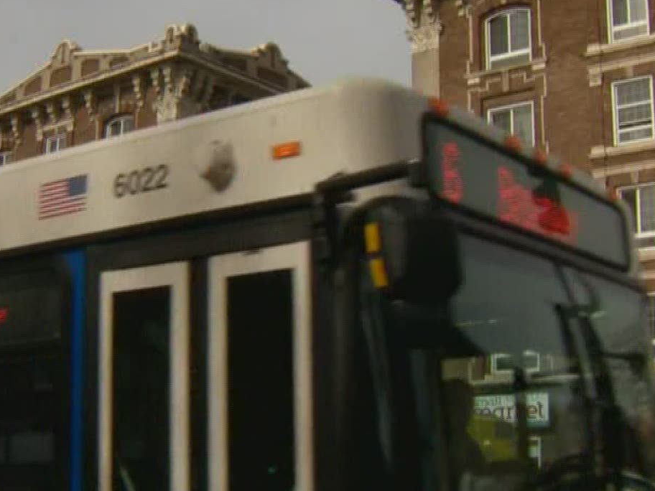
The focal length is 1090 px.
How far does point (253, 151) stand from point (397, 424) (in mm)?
1242

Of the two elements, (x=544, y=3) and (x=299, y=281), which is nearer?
(x=299, y=281)

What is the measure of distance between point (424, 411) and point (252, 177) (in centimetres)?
115

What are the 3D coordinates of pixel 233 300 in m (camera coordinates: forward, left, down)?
(4.09, 0.35, 0.21)

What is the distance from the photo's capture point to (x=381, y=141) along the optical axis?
12.9 ft

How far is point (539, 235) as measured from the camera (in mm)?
4498

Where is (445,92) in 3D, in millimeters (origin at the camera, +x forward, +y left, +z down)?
(31378, -3384, -4356)

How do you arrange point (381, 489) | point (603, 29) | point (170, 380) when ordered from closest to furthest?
point (381, 489)
point (170, 380)
point (603, 29)

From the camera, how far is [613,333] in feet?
15.7

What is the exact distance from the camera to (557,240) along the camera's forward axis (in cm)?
462

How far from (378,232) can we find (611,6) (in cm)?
2783

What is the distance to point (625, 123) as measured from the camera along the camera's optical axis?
28.8 meters

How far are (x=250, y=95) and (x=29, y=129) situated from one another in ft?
29.8

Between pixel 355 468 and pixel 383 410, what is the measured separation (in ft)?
0.70

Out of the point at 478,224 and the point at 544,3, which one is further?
the point at 544,3

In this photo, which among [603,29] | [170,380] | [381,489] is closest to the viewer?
[381,489]

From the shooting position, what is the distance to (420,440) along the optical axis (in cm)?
363

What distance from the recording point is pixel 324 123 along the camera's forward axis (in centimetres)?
405

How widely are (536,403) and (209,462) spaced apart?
4.13 ft

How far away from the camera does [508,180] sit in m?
4.40

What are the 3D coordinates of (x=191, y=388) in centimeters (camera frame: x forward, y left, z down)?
(413, 51, 54)

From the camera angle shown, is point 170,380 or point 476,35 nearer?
point 170,380

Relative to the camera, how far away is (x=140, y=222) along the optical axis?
177 inches
